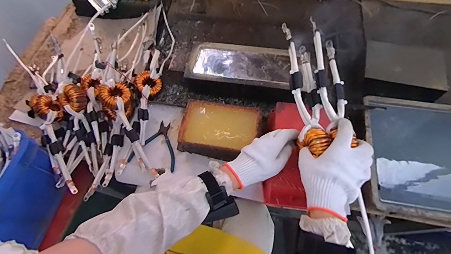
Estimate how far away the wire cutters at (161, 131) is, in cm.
64.9
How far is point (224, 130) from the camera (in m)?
0.590
